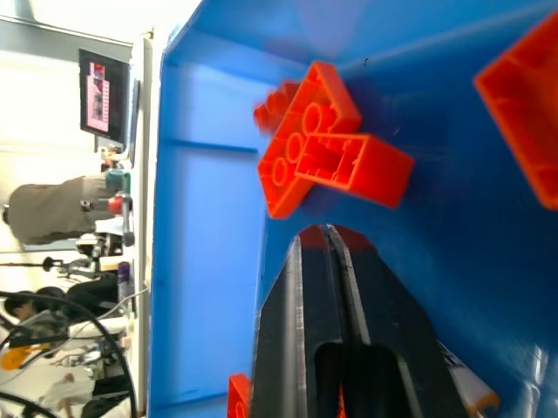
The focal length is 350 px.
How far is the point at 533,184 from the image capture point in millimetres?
67

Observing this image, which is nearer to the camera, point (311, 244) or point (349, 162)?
point (311, 244)

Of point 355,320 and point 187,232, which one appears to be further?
point 187,232

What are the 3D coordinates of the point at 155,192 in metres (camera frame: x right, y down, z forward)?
(-0.064, -0.008, 0.184)

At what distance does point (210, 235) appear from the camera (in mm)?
198

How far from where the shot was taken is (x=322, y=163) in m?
0.127

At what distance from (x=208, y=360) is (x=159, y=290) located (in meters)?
0.056

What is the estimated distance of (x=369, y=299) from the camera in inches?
2.56

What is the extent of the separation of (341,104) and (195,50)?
7.7cm

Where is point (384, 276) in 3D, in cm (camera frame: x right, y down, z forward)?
(2.3, 1.4, 7.1)

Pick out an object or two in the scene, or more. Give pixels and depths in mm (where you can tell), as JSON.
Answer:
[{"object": "battery", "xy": [467, 387]}, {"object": "blue bin", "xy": [205, 210], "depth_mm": 195}, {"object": "person", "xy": [57, 210]}]

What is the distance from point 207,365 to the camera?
21.0cm

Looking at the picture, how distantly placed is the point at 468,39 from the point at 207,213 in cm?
14.5

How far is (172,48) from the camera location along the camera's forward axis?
0.159 metres

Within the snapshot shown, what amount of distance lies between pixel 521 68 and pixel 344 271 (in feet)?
0.185

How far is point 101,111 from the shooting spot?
1311 millimetres

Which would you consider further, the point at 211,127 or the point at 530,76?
the point at 211,127

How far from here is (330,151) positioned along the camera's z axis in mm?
122
